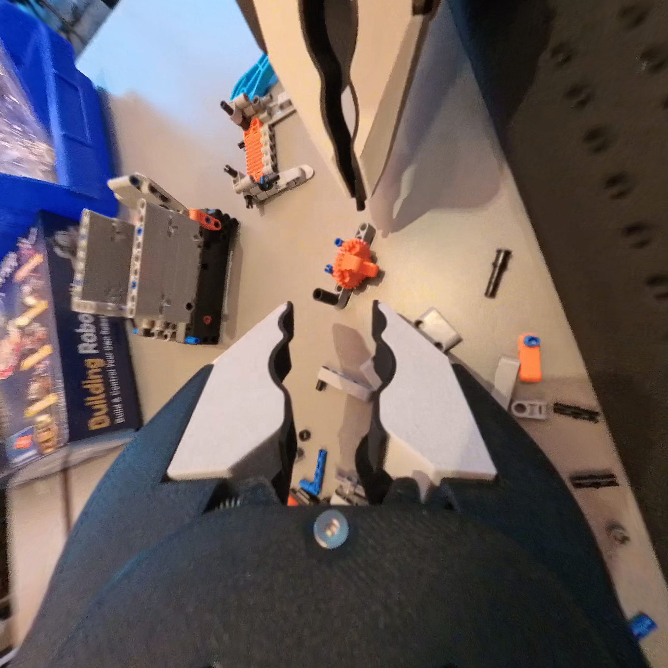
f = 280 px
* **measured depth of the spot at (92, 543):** 2.0 inches.
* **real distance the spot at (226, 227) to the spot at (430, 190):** 6.0 inches.
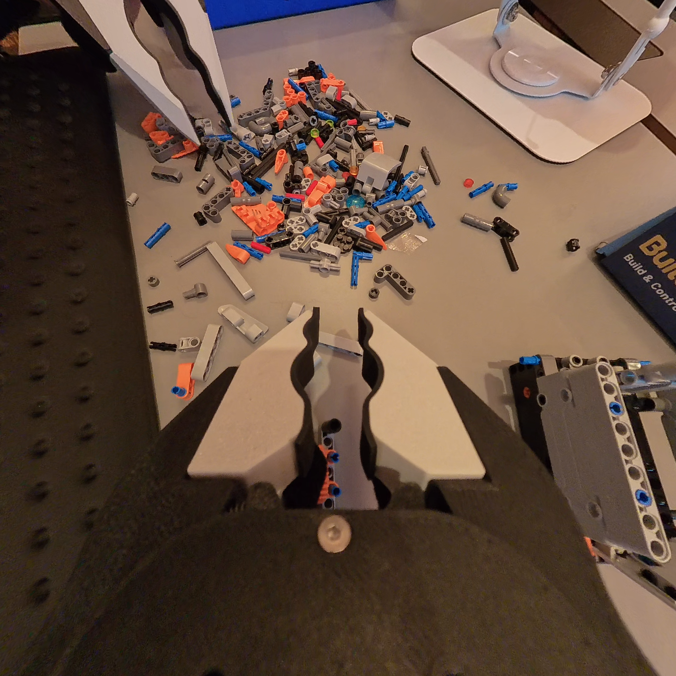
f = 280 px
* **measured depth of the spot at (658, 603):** 6.0 inches.
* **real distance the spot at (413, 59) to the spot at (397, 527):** 17.3 inches.
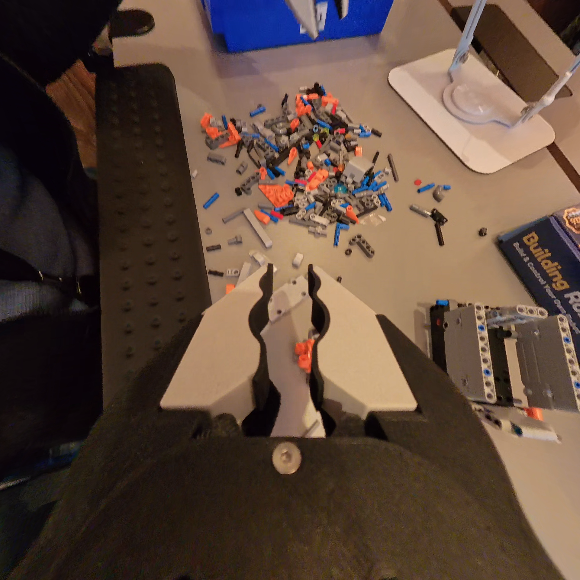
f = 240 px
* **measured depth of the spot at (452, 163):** 13.1 inches.
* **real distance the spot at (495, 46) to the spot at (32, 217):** 28.1 inches.
